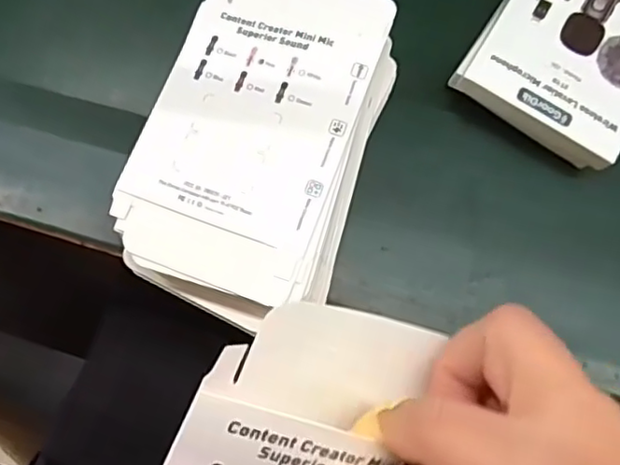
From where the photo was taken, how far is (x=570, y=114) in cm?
38.2

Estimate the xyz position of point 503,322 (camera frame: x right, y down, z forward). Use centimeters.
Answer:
(6.0, 2.8, 20.2)

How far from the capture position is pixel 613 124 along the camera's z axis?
384mm

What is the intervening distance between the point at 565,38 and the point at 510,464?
0.304 meters

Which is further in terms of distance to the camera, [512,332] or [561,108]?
[561,108]

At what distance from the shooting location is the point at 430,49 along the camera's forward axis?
0.428m

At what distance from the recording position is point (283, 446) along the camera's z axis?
0.201 metres

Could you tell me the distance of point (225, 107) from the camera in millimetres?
362

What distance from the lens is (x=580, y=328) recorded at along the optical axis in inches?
15.37

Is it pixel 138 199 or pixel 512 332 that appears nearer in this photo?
pixel 512 332

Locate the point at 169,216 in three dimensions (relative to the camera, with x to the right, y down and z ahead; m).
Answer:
(-0.080, -0.009, 0.344)

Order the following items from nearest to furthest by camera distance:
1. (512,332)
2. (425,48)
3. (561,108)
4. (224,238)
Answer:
(512,332) < (224,238) < (561,108) < (425,48)

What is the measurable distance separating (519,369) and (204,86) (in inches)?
9.78

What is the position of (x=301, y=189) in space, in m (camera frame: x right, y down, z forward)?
(-0.005, -0.024, 0.342)

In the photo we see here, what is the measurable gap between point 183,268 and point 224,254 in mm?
24

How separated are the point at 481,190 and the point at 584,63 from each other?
0.327ft

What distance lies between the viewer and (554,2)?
398mm

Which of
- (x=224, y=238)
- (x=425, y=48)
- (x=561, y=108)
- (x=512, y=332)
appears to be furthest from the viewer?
(x=425, y=48)

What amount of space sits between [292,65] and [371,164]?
0.287ft

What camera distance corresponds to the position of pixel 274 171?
346mm

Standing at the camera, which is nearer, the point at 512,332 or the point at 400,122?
the point at 512,332

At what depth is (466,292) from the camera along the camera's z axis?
0.395 metres

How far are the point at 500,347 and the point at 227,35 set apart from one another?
0.257 metres
